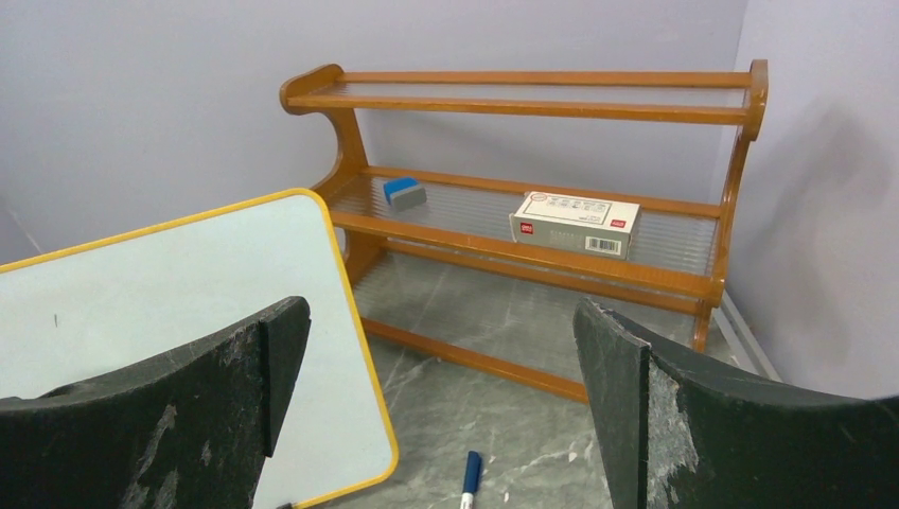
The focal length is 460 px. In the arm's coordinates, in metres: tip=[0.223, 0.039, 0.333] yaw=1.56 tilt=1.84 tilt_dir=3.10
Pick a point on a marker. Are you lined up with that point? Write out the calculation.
Marker: pixel (473, 469)
Where the gripper would land if lowered straight down: below the image
Offset right in the image ≈ -0.020 m
Offset up in the image ≈ 0.132 m
Image right, in the arm's axes = (cos(yaw), sin(yaw)) = (cos(1.56), sin(1.56)) = (0.011, 1.000)
Image up, in the arm's axes = (-sin(yaw), cos(yaw)) = (-1.000, 0.011)
Move = offset right * image right + offset up * image up = -0.020 * (0.011, 1.000) + 0.132 * (-1.000, 0.011) = (-0.132, -0.019) m
New position = tip + move = (0.223, 0.039) + (-0.132, -0.019) = (0.091, 0.020) m
Length of the move = sqrt((-0.132)^2 + (-0.019)^2) = 0.133 m
Lined up (within 0.02 m)? 0.133 >= 0.02, so no
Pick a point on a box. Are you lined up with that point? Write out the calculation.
Box: pixel (573, 223)
Where the gripper would land if lowered straight down: below the image
Offset right in the image ≈ 0.095 m
Offset up in the image ≈ 0.260 m
Image right, in the arm's axes = (cos(yaw), sin(yaw)) = (cos(1.56), sin(1.56)) = (0.011, 1.000)
Image up, in the arm's axes = (-sin(yaw), cos(yaw)) = (-1.000, 0.011)
Move = offset right * image right + offset up * image up = 0.095 * (0.011, 1.000) + 0.260 * (-1.000, 0.011) = (-0.259, 0.098) m
New position = tip + move = (0.223, 0.039) + (-0.259, 0.098) = (-0.036, 0.137) m
Length of the move = sqrt((-0.259)^2 + 0.098^2) = 0.277 m
Lined up (within 0.02 m)? 0.277 >= 0.02, so no
